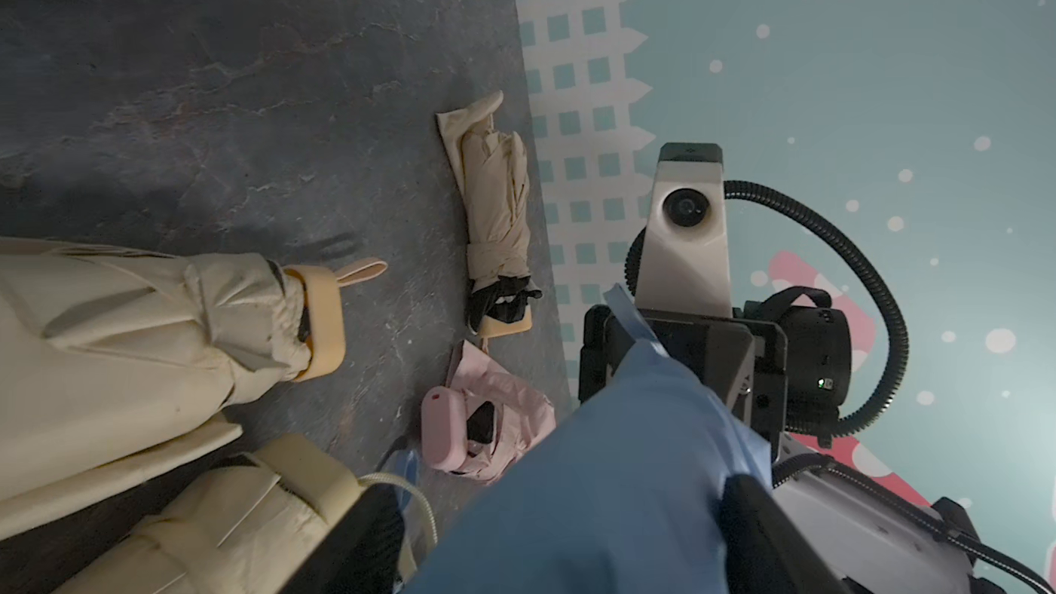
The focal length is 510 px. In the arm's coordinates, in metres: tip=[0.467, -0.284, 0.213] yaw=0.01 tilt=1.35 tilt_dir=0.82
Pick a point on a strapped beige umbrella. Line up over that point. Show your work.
Strapped beige umbrella: at (484, 153)
Spot straight below the gripper: (50, 480)
Error right in the image ≈ 0.273 m
Error up in the image ≈ 0.219 m
Image right, in the arm's axes = (cos(yaw), sin(yaw)) = (cos(0.01), sin(0.01)) = (1.000, 0.010)
Image up, in the arm's axes = (-sin(yaw), cos(yaw)) = (-0.010, 1.000)
Move = error right × image right + error up × image up = 0.273 × (1.000, 0.010) + 0.219 × (-0.010, 1.000) = (0.271, 0.222) m
New position = tip + move = (0.467, -0.284) + (0.271, 0.222) = (0.738, -0.062) m
Distance to move = √(0.271² + 0.222²) = 0.350 m
Lined up before the move (within 0.02 m)? 0.350 ≥ 0.02, so no
